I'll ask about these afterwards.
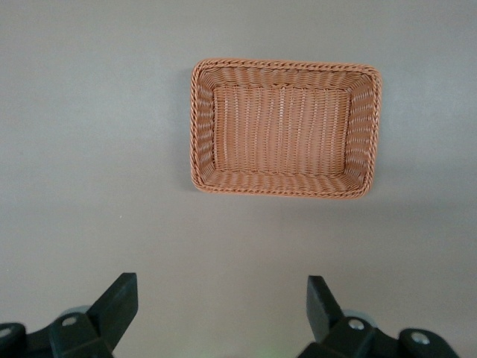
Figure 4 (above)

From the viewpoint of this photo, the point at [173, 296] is 25.9 inches away.
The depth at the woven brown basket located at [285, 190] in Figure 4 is 22.0 inches.
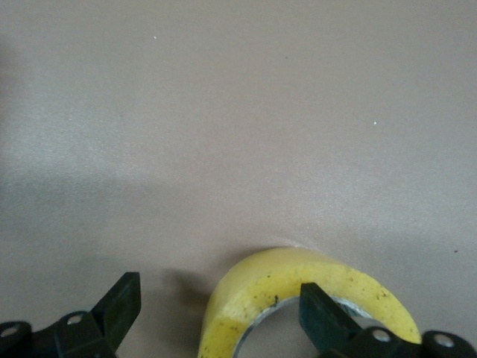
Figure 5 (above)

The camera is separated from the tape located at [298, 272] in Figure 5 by 5.2 inches.
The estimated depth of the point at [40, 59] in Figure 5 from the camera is 7.0 inches.
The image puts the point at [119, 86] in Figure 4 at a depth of 23.0 inches.
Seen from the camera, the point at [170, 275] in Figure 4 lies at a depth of 25.6 inches.
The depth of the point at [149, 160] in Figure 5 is 7.0 inches.
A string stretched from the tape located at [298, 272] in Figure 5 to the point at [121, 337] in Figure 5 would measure 3.4 inches.
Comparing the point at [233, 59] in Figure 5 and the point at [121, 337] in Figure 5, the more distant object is the point at [233, 59] in Figure 5.
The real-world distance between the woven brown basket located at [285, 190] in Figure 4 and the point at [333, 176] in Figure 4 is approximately 4.7 inches.
